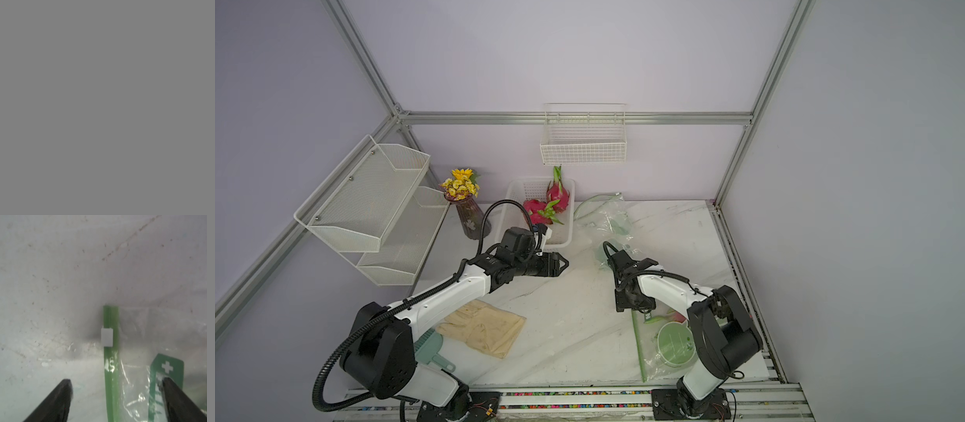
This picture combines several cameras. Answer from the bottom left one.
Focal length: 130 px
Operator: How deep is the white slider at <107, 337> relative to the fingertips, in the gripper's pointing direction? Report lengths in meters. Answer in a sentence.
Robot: Counting only the direction the gripper points, the white slider at <107, 337> is ahead of the jaw tips by 0.029 m.
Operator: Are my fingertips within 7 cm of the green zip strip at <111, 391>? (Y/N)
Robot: Y
